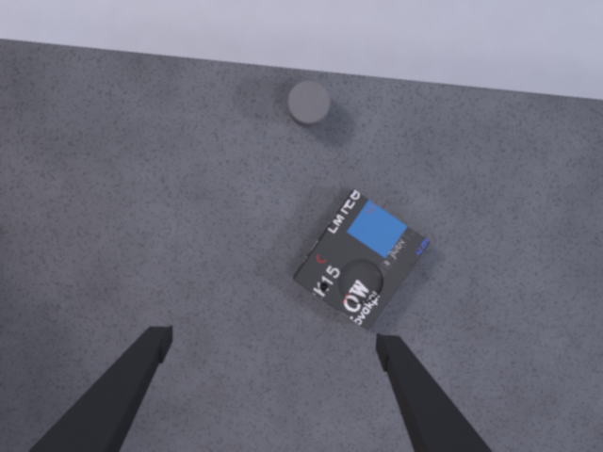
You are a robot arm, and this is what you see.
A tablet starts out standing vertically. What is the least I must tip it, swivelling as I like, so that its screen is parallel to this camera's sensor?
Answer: 86°.
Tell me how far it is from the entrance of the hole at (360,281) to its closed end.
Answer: 7 mm.
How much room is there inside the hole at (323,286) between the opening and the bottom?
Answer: 12 mm.
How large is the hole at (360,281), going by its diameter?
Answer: 37 mm.
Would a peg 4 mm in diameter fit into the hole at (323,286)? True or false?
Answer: True.
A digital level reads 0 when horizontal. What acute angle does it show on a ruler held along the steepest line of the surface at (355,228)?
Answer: 0°.
